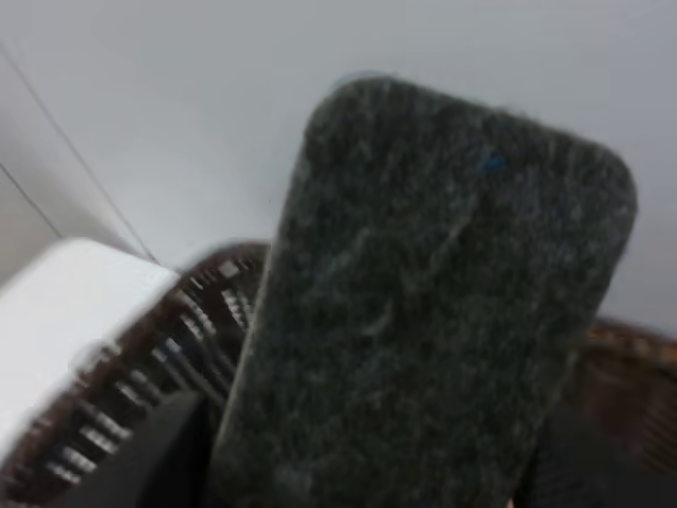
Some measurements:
<question>Let me know the depth of the surface at (244, 89).
A. 128 cm B. 35 cm C. 246 cm D. 67 cm</question>
<answer>B</answer>
<question>What depth does the camera see the surface at (263, 199) at?
A. 104 cm B. 27 cm C. 66 cm D. 42 cm</question>
<answer>D</answer>
<question>Give me the range from the camera to the surface at (528, 194).
A. 4 cm B. 15 cm C. 8 cm D. 28 cm</question>
<answer>C</answer>
<question>Along the viewing direction, how far away is the surface at (656, 258)?
A. 31 cm B. 15 cm C. 7 cm</question>
<answer>A</answer>
<question>Tell me how far into the scene the surface at (151, 180) sits, measured from the camera.
A. 101 cm B. 47 cm C. 22 cm</question>
<answer>B</answer>
<question>Looking from the camera, how much further away is the surface at (73, 155) than the surface at (526, 79)?
A. 180 cm B. 24 cm C. 92 cm D. 47 cm</question>
<answer>B</answer>
